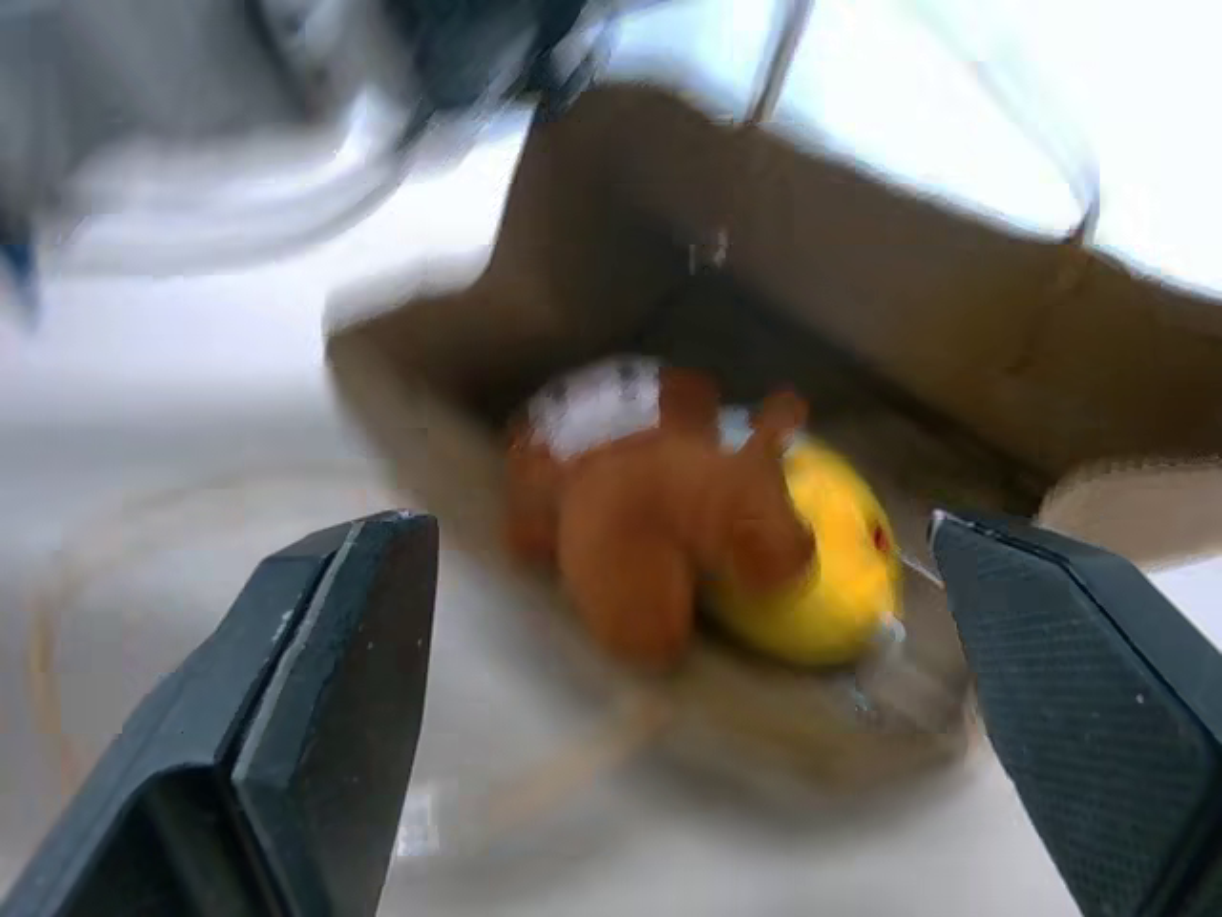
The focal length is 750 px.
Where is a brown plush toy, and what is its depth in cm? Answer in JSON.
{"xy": [631, 497], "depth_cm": 19.9}
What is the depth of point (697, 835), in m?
0.206
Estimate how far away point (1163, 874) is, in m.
0.061
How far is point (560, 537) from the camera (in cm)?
20.3
